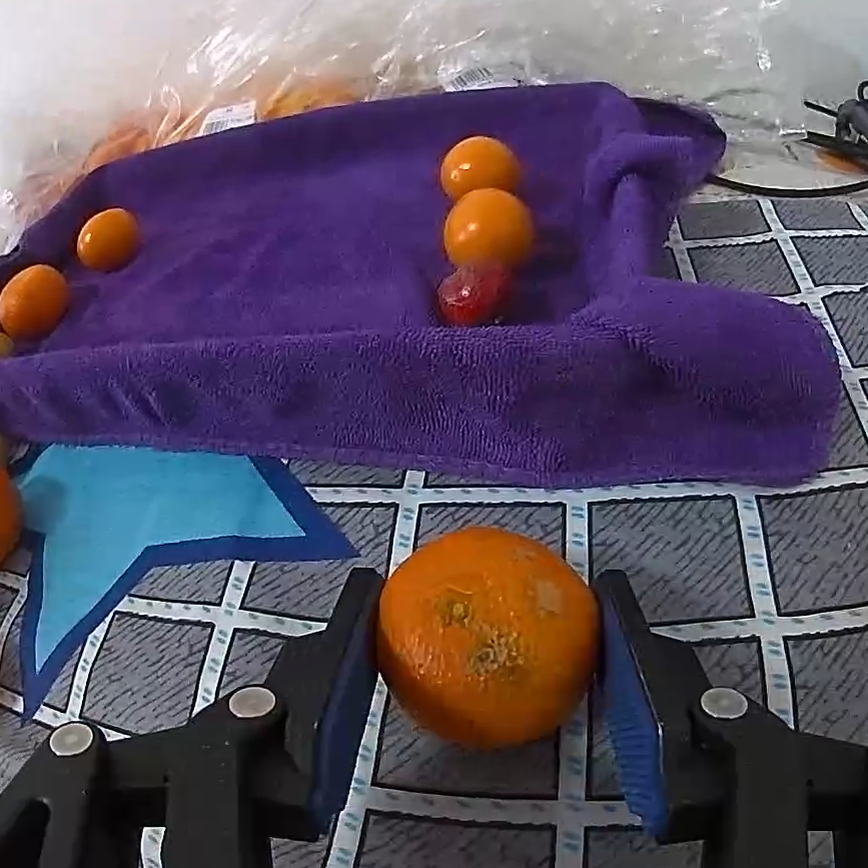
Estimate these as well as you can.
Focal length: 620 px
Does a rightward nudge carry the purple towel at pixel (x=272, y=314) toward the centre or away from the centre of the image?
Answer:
toward the centre
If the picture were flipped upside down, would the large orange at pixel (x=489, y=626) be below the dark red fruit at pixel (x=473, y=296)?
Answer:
no
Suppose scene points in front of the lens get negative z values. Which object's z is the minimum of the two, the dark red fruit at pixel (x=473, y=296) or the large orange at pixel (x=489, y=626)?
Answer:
the dark red fruit
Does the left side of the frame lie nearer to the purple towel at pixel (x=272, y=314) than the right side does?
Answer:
yes
